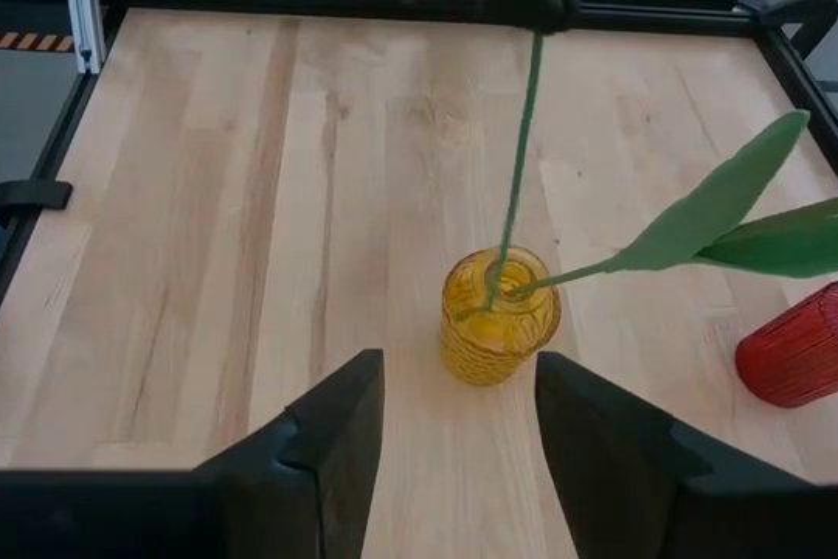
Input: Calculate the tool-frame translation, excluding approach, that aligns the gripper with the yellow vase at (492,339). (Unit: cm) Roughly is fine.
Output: 3cm right, 7cm down
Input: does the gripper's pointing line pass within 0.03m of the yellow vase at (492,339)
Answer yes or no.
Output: No
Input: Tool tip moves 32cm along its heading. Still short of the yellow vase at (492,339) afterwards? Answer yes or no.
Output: No
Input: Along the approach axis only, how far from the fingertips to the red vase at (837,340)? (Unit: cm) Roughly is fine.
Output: About 17cm
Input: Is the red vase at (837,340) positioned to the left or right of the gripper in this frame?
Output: Right
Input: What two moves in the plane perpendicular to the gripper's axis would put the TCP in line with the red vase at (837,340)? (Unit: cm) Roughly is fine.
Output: 24cm right, 8cm down
